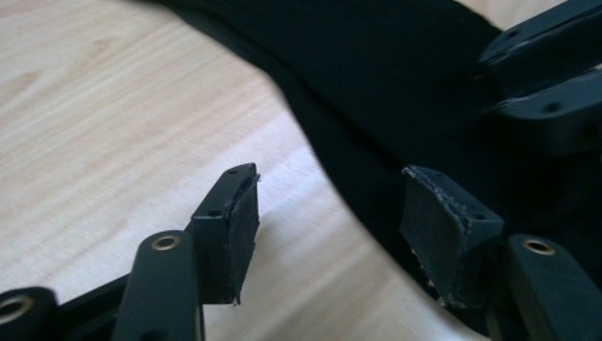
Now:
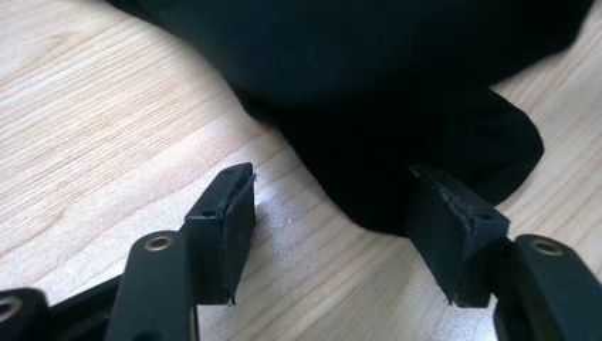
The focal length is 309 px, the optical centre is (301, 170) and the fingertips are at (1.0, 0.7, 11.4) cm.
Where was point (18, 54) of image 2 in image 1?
[63, 60]
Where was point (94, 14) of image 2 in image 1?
[133, 19]
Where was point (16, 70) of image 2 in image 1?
[63, 77]
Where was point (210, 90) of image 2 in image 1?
[254, 97]
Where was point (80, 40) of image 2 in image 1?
[122, 46]
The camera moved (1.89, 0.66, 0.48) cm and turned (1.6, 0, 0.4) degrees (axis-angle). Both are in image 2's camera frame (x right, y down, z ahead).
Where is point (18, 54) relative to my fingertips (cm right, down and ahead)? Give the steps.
Match in image 1: (63, 60)
Lens distortion: small
Without the rotation = (63, 60) rotated by (-1.6, 0, -0.4) degrees = (65, 71)
Parallax in x = 65 - 18 = 47 px
Pixels from centre = 65 - 301 = -236 px
Depth = (focal length * move right - pixels from centre * move ahead) / parallax = (309 * 1.89 - (-236) * 0.48) / 47 = (584.01 - (-113.28)) / 47 = 697.29 / 47 = 14.8 cm
Right of the camera ~ -13.7 cm
Down from the camera ~ -5.6 cm
From the fingertips = (right, down, depth) - fingertips = (-13.7, -5.6, 14.8) - (1.0, 0.7, 11.4) = (-14.7, -6.3, 3.4) cm
Is that point where the fingertips would close? no
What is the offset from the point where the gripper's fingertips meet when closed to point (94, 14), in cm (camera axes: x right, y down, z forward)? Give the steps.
Match in image 1: (133, 19)
Lens distortion: small
Without the rotation = (133, 19) rotated by (-1.6, 0, -0.4) degrees = (134, 31)
Parallax in x = 134 - 94 = 40 px
Pixels from centre = 134 - 301 = -167 px
Depth = (focal length * move right - pixels from centre * move ahead) / parallax = (309 * 1.89 - (-167) * 0.48) / 40 = (584.01 - (-80.16)) / 40 = 664.17 / 40 = 16.6 cm
Right of the camera = (x - centre x) * depth / focal length = (94 - 301) * 16.6 / 309 = -11.1 cm
Down from the camera = (y - centre y) * depth / focal length = (14 - 170) * 16.6 / 309 = -8.4 cm
From the fingertips = (right, down, depth) - fingertips = (-11.1, -8.4, 16.6) - (1.0, 0.7, 11.4) = (-12.1, -9.1, 5.2) cm
Is that point where the fingertips would close? no
